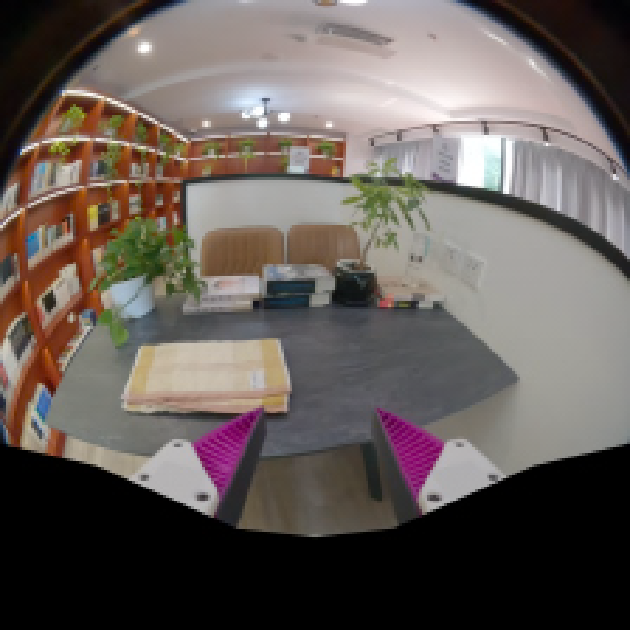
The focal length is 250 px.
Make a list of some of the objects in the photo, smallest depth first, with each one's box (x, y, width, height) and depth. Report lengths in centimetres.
1. folded beige cloth: [121, 338, 171, 75], 43.6 cm
2. potted plant: [90, 217, 115, 129], 51.5 cm
3. white plant pot: [110, 276, 45, 42], 62.0 cm
4. white wall socket: [461, 253, 26, 37], 64.7 cm
5. book: [262, 264, 73, 31], 69.9 cm
6. book: [200, 276, 62, 28], 71.1 cm
7. book: [262, 292, 70, 17], 73.9 cm
8. black plant pot: [332, 259, 45, 48], 74.4 cm
9. white wall socket: [442, 239, 19, 37], 74.4 cm
10. brown leather chair: [200, 225, 84, 51], 112.8 cm
11. brown leather chair: [287, 225, 73, 45], 132.4 cm
12. potted plant: [239, 138, 17, 34], 380.5 cm

